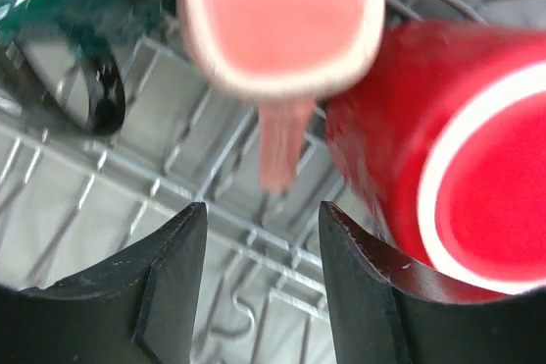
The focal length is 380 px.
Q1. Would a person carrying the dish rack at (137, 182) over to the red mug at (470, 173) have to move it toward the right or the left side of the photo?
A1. right

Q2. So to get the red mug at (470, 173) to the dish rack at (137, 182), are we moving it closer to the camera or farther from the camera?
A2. farther

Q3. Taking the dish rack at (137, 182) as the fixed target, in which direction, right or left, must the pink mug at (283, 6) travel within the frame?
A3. left

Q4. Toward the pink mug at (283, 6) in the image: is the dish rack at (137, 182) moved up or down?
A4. up

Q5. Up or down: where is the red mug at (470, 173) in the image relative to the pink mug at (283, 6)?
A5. down

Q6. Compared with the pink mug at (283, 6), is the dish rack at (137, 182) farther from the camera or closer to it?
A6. farther

